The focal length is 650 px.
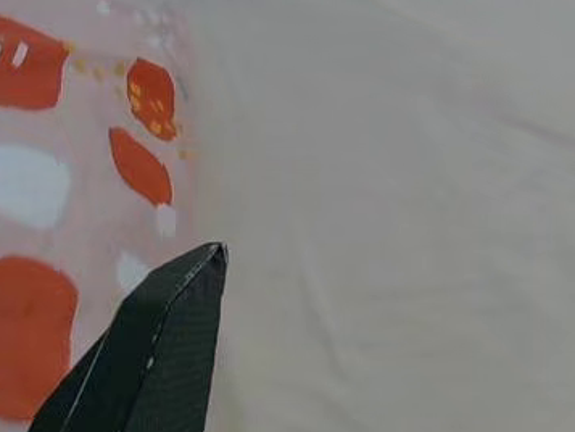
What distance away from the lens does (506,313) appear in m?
0.414

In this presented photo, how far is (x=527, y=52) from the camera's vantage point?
0.590 meters

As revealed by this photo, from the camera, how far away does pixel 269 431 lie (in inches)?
14.65

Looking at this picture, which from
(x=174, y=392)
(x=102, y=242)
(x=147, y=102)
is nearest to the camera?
(x=174, y=392)

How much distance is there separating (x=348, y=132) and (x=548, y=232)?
174 mm

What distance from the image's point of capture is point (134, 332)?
0.280 ft

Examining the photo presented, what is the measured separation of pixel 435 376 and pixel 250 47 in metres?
0.343

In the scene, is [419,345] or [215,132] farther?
[215,132]

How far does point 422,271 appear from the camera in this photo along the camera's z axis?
1.434 feet

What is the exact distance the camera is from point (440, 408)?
14.84 inches

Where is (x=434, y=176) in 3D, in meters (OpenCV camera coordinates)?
(0.113, -0.030, 0.492)

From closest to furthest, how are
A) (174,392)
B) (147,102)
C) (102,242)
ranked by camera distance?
(174,392) → (102,242) → (147,102)

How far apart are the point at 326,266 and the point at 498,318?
118mm

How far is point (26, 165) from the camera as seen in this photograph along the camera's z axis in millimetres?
343

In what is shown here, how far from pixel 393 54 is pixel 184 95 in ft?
0.637

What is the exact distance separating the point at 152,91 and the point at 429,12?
1.010 feet

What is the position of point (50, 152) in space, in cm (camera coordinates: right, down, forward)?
(-12.3, -3.4, 36.0)

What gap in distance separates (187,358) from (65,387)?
0.019 m

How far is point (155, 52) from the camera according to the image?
51.9cm

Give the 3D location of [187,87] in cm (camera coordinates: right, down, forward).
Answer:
(-8.1, -10.7, 55.1)

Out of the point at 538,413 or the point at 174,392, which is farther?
the point at 538,413

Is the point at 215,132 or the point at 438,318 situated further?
the point at 215,132

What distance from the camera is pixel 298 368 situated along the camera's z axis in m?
0.395
